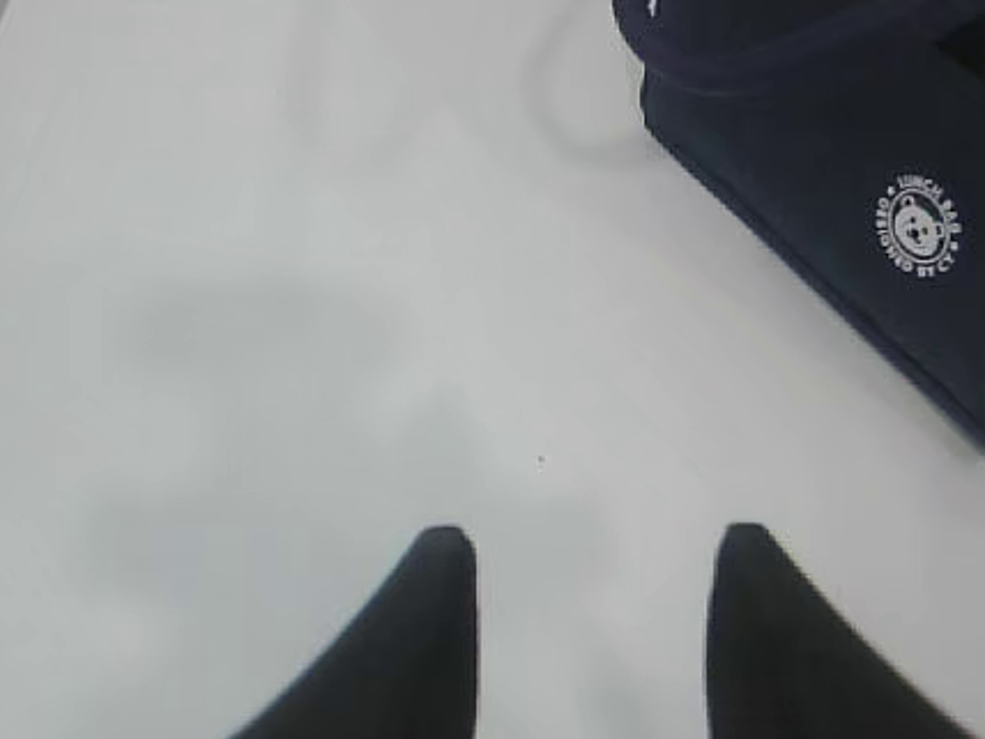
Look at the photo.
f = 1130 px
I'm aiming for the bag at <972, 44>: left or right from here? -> Right
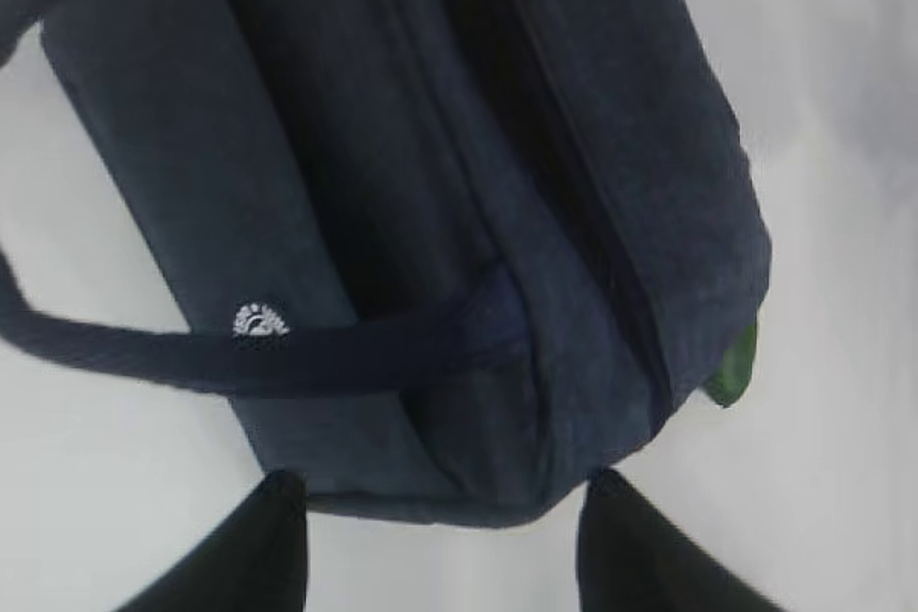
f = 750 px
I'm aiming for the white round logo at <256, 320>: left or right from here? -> Left
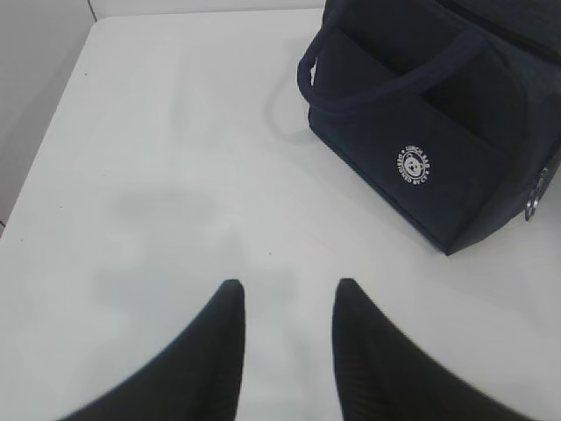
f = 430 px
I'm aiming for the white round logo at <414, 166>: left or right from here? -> Right
